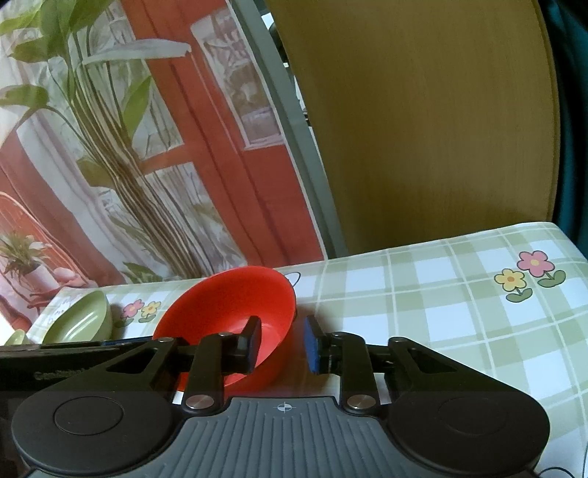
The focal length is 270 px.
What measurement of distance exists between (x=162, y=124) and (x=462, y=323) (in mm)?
340

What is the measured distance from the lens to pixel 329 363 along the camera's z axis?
0.092 meters

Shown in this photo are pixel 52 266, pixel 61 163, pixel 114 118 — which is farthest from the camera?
pixel 52 266

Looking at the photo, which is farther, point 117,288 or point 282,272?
point 117,288

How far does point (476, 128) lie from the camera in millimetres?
206

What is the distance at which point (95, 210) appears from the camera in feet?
1.184

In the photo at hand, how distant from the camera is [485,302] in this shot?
0.555 feet

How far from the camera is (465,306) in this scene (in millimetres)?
176

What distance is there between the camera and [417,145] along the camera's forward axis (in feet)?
0.803

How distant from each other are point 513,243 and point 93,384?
0.320 m

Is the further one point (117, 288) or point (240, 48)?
point (117, 288)

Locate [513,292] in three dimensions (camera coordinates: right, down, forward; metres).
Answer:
(0.188, 0.030, 0.162)

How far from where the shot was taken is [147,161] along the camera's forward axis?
0.956 feet

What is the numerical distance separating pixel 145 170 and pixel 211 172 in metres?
0.095

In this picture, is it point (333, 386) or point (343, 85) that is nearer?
point (333, 386)

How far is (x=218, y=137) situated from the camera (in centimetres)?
26.0

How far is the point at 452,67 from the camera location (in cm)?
17.8

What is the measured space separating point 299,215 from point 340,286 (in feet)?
0.304

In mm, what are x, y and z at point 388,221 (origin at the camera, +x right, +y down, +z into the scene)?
(128, -40, 308)

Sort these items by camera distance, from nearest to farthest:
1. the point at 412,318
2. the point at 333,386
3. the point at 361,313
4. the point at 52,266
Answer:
the point at 333,386 → the point at 412,318 → the point at 361,313 → the point at 52,266

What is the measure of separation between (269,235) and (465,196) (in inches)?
9.35

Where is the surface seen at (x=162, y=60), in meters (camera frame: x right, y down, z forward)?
(-0.122, -0.200, 0.209)

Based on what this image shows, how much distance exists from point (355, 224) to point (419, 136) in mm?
128
